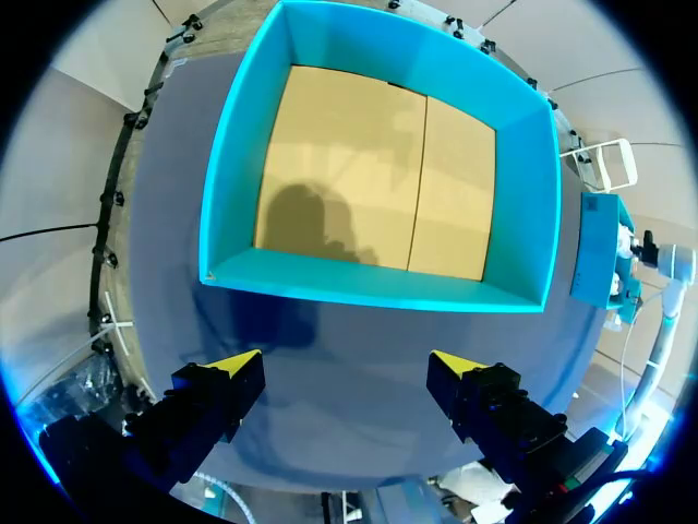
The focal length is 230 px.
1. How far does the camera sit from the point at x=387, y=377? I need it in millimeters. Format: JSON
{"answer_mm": 354}
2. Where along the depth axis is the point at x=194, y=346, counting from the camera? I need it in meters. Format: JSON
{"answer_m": 0.298}
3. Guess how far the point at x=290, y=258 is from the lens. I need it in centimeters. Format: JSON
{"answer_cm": 26.1}
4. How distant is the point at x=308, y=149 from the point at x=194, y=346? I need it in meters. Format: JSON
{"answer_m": 0.344}
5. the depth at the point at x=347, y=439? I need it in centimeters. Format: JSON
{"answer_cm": 37.6}
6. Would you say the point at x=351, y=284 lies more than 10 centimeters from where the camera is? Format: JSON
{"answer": true}
